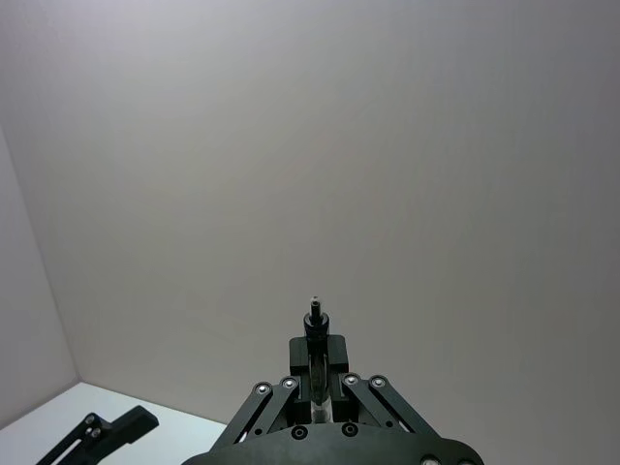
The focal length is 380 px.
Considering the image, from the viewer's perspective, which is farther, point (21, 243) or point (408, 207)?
point (21, 243)

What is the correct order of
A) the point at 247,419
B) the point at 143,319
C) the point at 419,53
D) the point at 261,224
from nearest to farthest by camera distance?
the point at 247,419 → the point at 419,53 → the point at 261,224 → the point at 143,319

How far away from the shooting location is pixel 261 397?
134 millimetres

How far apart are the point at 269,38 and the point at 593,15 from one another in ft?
1.02

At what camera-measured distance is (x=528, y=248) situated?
0.37 meters

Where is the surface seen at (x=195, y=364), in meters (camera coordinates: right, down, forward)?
(-0.197, 0.231, 0.664)

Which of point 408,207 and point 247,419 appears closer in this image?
point 247,419

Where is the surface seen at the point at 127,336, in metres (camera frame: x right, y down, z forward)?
(-0.351, 0.202, 0.737)

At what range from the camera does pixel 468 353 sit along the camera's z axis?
432 mm

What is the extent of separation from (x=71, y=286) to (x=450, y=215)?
0.76 m

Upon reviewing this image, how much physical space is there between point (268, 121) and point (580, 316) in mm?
397

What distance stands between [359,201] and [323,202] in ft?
0.16

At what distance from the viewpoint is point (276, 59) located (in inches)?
17.51

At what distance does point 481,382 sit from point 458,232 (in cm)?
17.8

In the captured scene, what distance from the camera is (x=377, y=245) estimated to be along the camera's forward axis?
45.0cm

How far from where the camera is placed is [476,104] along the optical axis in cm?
36.3

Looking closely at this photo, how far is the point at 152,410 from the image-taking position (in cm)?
73.1

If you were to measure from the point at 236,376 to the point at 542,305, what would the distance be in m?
0.46

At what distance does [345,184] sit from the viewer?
0.45 metres

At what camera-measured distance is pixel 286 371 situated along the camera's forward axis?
0.57 metres

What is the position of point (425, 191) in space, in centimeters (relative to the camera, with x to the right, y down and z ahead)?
(12.6, -4.4, 40.6)

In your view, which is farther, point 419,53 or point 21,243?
point 21,243

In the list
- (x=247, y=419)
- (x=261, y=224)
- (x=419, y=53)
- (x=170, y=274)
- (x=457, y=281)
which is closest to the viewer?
(x=247, y=419)
